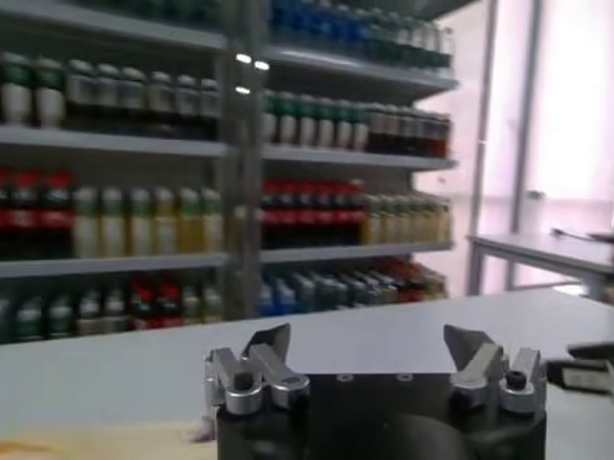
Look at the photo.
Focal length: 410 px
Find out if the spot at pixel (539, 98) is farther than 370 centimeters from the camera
No

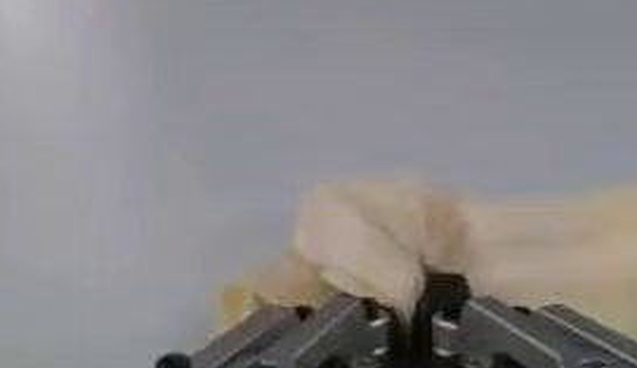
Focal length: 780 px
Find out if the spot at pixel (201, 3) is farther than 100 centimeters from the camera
No

